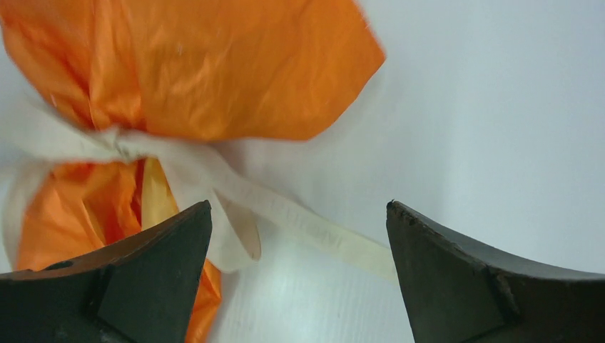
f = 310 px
20 millimetres forward along the gripper axis — would that still leave it short of the tied cream ribbon?
Answer:
Yep
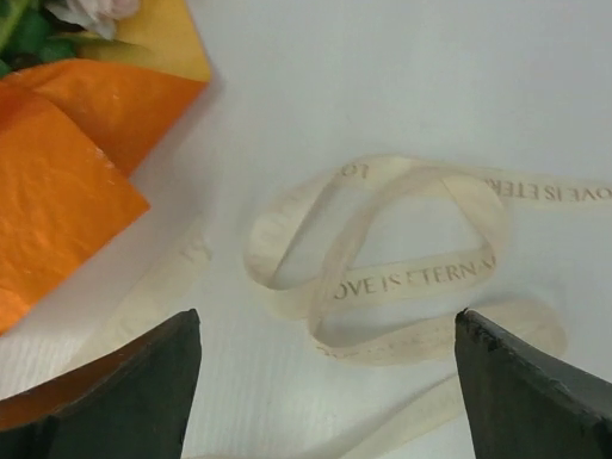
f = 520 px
80 millimetres forward along the gripper axis — would that still leave it short of the cream printed ribbon at (483, 190)?
Answer:
Yep
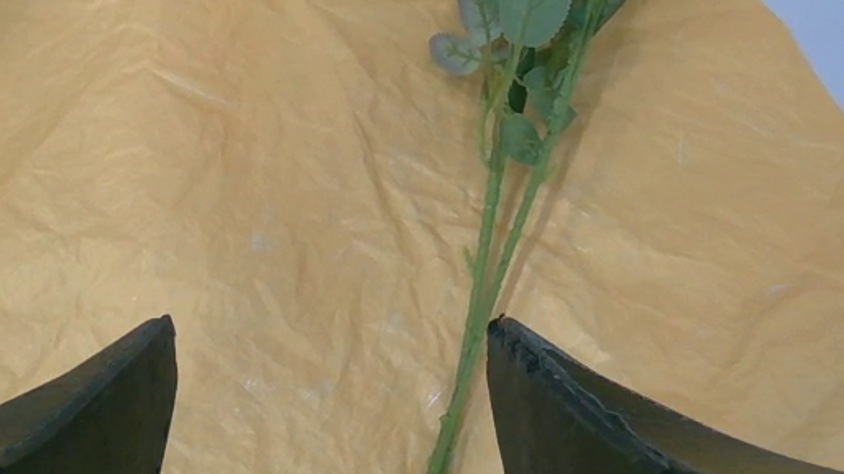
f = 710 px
90 millimetres forward along the gripper axis — would that still leave it short of the orange paper sheet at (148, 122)?
Answer:
Yep
